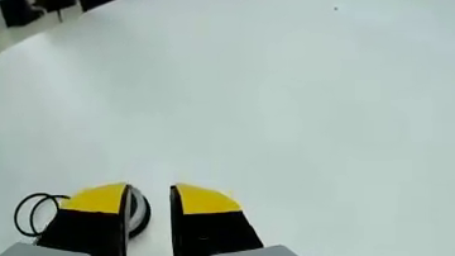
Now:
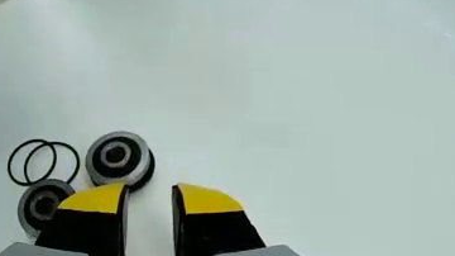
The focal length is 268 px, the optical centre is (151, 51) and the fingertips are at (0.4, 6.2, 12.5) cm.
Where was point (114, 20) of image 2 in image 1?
[104, 70]
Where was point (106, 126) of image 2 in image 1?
[106, 171]
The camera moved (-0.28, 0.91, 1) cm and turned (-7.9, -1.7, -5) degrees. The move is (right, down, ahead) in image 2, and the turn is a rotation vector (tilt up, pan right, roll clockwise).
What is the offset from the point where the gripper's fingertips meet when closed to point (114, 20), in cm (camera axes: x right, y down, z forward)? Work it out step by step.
In image 1: (104, 70)
Lens distortion: small
With the camera's turn undone = (104, 70) rotated by (7.9, 1.7, 5) degrees = (112, 29)
Parallax in y = 29 − 20 = 9 px, too small to triangulate
Depth by eye ≈ 34.8 cm
Right of the camera = (x − centre x) × depth ÷ focal length = (114 − 151) × 34.8 ÷ 268 = -4.8 cm
Down from the camera = (y − centre y) × depth ÷ focal length = (20 − 51) × 34.8 ÷ 268 = -4.0 cm
Offset = (right, down, depth) − fingertips = (-4.8, -4.0, 34.8) − (0.4, 6.2, 12.5) = (-5.2, -10.2, 22.3) cm
Between the fingers? no
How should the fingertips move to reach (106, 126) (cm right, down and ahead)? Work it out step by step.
In image 1: (106, 171)
Lens distortion: too large to triangulate
Depth by eye ≈ 20.3 cm
Right of the camera ≈ -3.5 cm
Down from the camera ≈ 5.8 cm
Offset = (right, down, depth) − fingertips = (-3.5, 5.8, 20.3) − (0.4, 6.2, 12.5) = (-3.9, -0.4, 7.8) cm
Between the fingers? no
